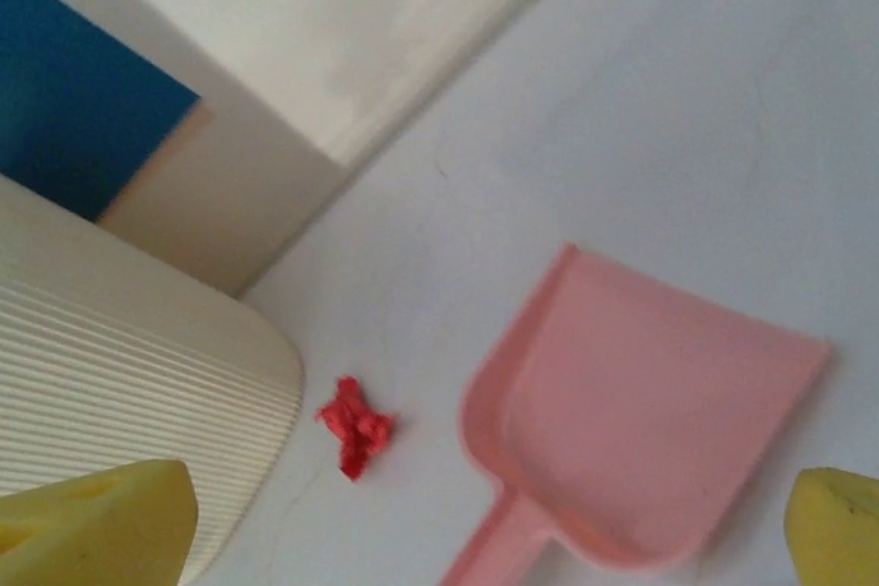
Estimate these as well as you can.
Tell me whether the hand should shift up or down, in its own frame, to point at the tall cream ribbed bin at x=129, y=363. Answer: down
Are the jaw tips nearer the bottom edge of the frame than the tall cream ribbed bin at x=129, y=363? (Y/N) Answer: Y
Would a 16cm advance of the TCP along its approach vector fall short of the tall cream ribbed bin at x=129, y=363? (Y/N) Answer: Y
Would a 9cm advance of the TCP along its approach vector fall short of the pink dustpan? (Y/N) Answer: Y
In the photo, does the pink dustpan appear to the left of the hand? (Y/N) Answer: N
